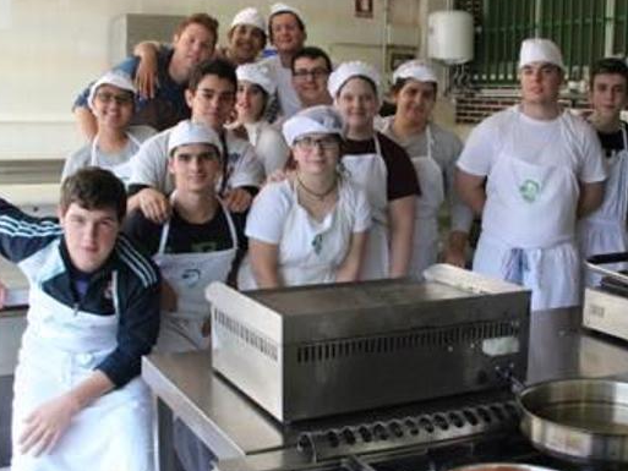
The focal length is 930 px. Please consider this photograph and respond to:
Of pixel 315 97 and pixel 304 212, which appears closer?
pixel 304 212

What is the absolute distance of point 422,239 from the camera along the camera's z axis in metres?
3.09

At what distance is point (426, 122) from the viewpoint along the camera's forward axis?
3.14 metres

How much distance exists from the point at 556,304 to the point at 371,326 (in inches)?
64.3

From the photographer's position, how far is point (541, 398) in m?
1.30

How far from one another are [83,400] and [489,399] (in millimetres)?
1323

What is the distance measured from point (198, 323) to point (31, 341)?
0.44 meters

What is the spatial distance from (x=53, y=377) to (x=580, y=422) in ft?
5.26

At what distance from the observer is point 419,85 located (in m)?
3.01

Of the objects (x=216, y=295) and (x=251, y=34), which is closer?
(x=216, y=295)

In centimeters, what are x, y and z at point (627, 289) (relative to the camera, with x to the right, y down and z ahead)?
(62, 11, 180)

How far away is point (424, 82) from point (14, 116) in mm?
3952

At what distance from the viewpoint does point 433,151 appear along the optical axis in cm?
314

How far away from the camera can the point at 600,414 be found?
1.31m

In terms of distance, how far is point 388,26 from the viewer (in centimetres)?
717

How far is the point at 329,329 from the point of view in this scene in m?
1.36

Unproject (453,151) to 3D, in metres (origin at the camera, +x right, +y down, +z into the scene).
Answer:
(0.48, -0.29, 3.19)

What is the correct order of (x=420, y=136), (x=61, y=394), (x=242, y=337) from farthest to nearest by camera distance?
1. (x=420, y=136)
2. (x=61, y=394)
3. (x=242, y=337)

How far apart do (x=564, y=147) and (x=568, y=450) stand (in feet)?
6.10

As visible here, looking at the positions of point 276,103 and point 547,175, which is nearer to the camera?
point 547,175

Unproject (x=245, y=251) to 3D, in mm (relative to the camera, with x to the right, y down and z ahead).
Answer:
(-190, 45, 2624)

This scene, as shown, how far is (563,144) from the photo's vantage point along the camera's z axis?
9.31 feet

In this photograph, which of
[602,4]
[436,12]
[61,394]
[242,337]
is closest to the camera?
[242,337]
